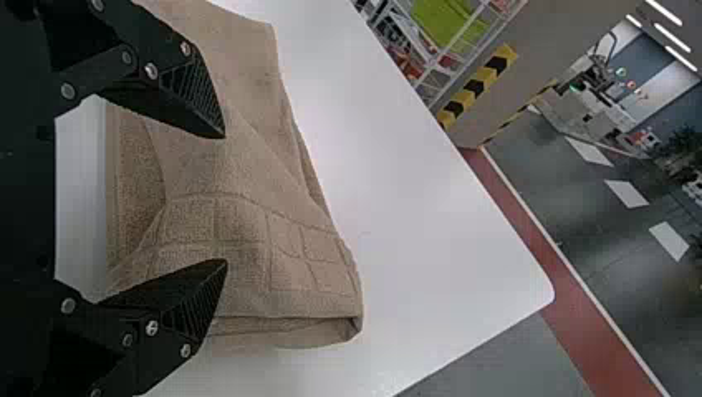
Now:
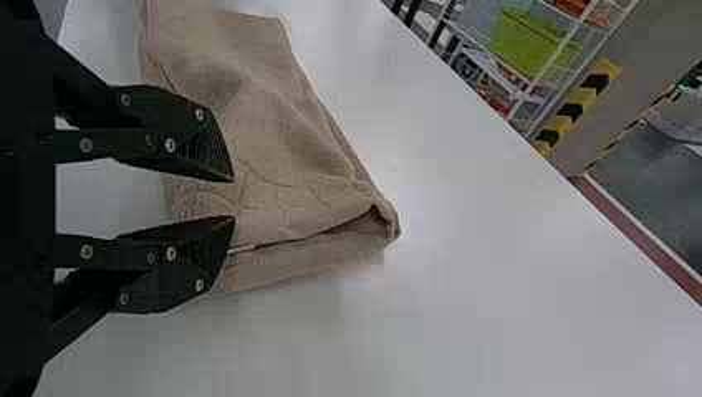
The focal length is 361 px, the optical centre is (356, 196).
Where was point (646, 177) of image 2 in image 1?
[530, 159]
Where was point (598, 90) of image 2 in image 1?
[498, 71]
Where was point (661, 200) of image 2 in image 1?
[537, 179]
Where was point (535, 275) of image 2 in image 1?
[381, 157]
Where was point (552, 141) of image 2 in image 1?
[456, 112]
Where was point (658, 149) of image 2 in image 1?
[543, 137]
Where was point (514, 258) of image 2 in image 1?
[368, 144]
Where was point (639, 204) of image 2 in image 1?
[521, 179]
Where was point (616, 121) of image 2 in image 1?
[510, 103]
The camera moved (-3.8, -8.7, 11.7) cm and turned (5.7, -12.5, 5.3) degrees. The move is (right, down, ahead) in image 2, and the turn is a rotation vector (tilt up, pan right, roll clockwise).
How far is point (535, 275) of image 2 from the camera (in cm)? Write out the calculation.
Match in image 1: (381, 157)
Lens distortion: small
With the camera's turn undone = (381, 157) rotated by (-5.7, 12.5, -5.3) degrees = (460, 186)
Disparity in y = 186 − 275 = -89 px
Pixels from centre = 186 − 196 = -10 px
Depth = (focal length × move down − pixels from centre × move ahead) ÷ disparity = (361 × (-8.7) − (-10) × 11.7) ÷ (-89) = (-3140.7 − (-117)) ÷ (-89) = -3023.7 ÷ (-89) = 34.0 cm
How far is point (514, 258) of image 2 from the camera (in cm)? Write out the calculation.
Match in image 1: (368, 144)
Lens distortion: small
With the camera's turn undone = (368, 144) rotated by (-5.7, 12.5, -5.3) degrees = (445, 175)
Disparity in y = 175 − 258 = -83 px
Pixels from centre = 175 − 196 = -21 px
Depth = (focal length × move down − pixels from centre × move ahead) ÷ disparity = (361 × (-8.7) − (-21) × 11.7) ÷ (-83) = (-3140.7 − (-245.7)) ÷ (-83) = -2895 ÷ (-83) = 34.9 cm
